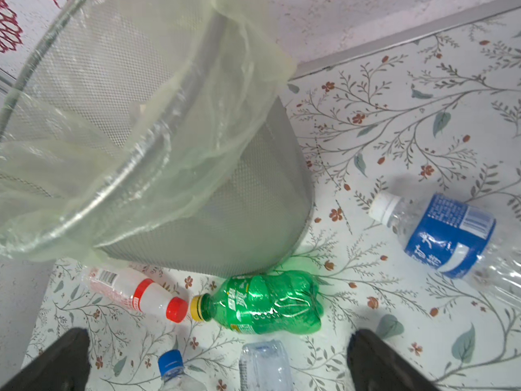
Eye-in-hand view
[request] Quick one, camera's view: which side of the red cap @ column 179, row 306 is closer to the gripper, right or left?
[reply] right
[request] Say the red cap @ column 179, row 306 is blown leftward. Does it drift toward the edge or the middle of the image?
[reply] the edge
